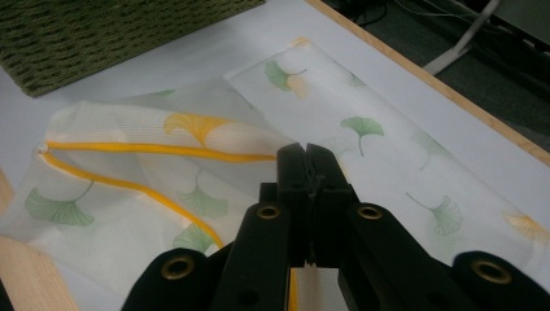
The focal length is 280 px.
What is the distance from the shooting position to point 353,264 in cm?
7.2

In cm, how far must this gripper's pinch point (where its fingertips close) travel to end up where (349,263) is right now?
4.5

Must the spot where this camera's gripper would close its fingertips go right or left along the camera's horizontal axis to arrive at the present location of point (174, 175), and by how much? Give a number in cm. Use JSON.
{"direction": "left", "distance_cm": 11.0}

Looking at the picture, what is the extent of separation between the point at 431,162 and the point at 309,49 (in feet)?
0.79

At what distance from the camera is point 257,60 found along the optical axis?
16.17 inches

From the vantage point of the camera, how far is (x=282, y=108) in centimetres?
36.8

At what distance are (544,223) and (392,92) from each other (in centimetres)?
23.5

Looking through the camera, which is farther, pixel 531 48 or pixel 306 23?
pixel 531 48

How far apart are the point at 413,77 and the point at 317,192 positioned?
424 mm

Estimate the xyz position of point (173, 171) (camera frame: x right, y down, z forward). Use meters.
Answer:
(-0.102, 0.017, 0.284)

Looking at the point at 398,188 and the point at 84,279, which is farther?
the point at 398,188

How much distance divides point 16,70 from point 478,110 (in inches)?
23.34

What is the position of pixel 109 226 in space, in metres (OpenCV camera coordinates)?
(-0.156, 0.067, 0.266)

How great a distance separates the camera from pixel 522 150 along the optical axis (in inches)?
14.89

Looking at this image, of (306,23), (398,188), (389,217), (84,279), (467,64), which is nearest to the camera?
(389,217)

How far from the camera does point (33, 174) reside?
10.81 inches

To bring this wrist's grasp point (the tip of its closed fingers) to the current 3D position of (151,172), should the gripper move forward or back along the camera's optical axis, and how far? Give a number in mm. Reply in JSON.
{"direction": "forward", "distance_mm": 169}

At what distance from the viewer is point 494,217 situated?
12.57 inches

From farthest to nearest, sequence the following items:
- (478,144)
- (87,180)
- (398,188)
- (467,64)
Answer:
(467,64) → (478,144) → (398,188) → (87,180)

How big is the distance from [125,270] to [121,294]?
0.02 meters

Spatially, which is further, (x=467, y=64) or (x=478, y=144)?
(x=467, y=64)

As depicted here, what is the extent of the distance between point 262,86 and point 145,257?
249 millimetres

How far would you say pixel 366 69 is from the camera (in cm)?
42.8

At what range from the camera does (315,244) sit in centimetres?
8.3

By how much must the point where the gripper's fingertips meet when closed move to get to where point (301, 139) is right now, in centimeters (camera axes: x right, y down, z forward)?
(2.4, -2.6, 23.3)

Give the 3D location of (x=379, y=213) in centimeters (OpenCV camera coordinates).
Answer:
(2.7, 1.5, 7.3)

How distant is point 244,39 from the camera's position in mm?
432
